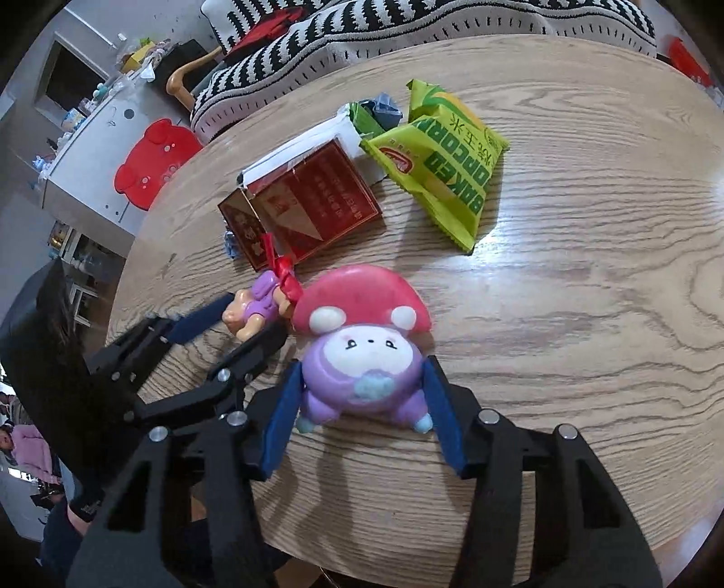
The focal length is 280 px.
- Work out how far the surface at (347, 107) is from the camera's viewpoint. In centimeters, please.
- About 16.5 cm from the camera.
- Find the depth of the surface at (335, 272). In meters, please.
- Somewhere near 0.119 m.
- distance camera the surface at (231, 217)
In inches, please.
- That's 6.4 in.
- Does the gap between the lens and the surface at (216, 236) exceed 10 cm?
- Yes
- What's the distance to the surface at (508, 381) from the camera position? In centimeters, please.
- Close to 11.3 cm.
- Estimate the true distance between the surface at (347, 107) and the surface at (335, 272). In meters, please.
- Looks like 0.133 m.
